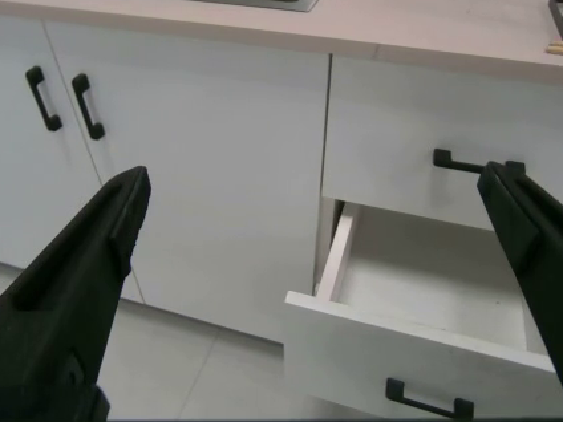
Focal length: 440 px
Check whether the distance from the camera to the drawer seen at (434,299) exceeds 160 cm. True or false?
False
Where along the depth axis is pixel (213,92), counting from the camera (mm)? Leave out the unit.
562
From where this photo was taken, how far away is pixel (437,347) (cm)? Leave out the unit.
46.8
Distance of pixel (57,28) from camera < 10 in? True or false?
False
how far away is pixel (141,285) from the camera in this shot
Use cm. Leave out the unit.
91.8
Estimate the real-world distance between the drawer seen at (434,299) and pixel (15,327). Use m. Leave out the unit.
0.706
